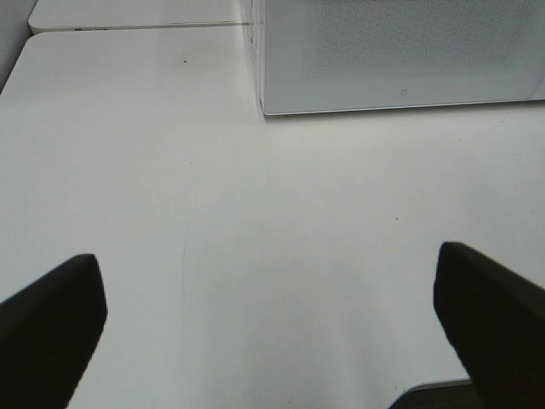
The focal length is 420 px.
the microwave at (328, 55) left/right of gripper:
right
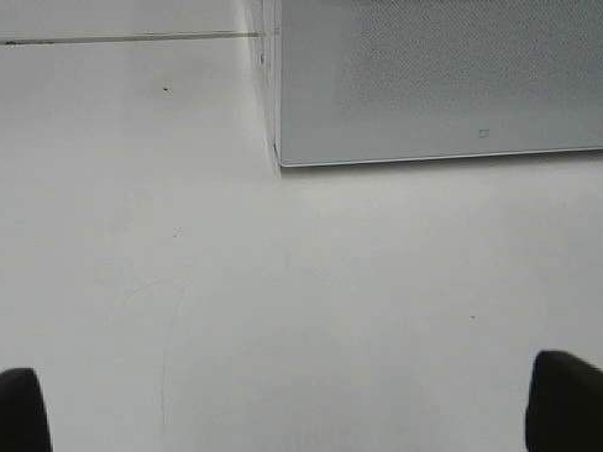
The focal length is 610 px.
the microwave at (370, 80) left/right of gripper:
right
